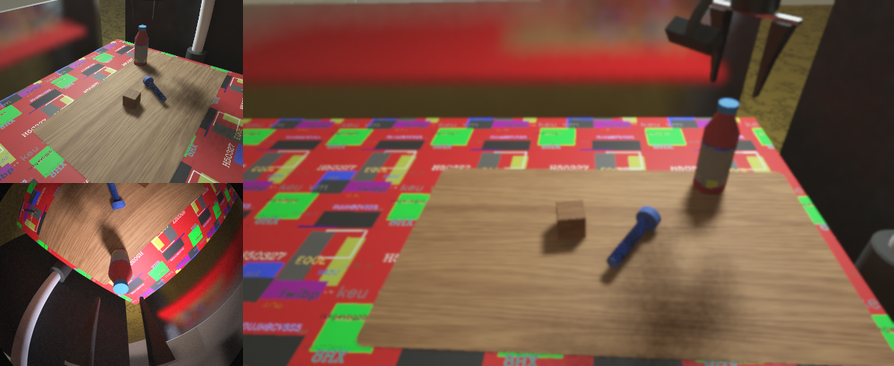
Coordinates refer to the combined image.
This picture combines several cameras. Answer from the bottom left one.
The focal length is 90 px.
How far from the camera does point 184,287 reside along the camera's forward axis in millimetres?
405

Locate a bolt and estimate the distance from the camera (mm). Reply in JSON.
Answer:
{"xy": [116, 197], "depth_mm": 173}

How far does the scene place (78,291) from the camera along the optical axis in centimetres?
38.8

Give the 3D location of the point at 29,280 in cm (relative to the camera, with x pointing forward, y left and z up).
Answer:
(21.7, 37.4, -2.3)

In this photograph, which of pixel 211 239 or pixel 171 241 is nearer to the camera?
pixel 171 241

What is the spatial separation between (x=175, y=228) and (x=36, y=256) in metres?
0.639

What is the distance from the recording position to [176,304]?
1.294 feet

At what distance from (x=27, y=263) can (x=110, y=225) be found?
16.13 inches

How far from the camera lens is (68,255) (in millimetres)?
294

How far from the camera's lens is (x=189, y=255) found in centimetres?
30.6

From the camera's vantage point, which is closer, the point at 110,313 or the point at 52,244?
the point at 52,244

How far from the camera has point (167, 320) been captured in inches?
15.19

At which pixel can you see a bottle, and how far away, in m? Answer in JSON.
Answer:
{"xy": [120, 270], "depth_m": 0.184}

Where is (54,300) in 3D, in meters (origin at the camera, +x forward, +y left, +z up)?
(0.265, 0.267, -0.101)

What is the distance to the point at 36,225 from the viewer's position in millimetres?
199

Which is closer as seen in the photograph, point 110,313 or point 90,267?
point 90,267

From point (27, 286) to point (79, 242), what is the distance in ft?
0.913

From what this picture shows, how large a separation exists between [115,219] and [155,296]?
0.517 m

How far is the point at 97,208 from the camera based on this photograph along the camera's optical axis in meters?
0.209
